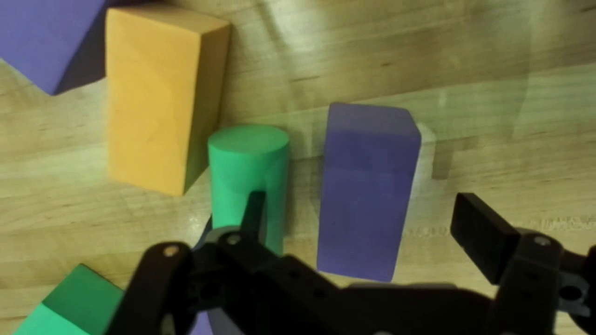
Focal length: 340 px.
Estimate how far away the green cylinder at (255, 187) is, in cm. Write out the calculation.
Physical size ≈ 3.5 cm
Edge pixels: (210, 185), (286, 190)
Apparent size = √((286 - 210)² + (190 - 185)²) = 76 px
Distance = focal length × physical size / apparent size = 340 × 3.5 / 76 = 15.7 cm
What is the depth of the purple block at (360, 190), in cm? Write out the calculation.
Physical size ≈ 3.5 cm
Edge pixels: (321, 186), (409, 197)
Apparent size = √((409 - 321)² + (197 - 186)²) = 89 px
Distance = focal length × physical size / apparent size = 340 × 3.5 / 89 = 13.4 cm
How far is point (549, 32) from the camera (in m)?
0.144
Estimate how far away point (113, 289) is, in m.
0.236
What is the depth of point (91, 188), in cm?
21.0
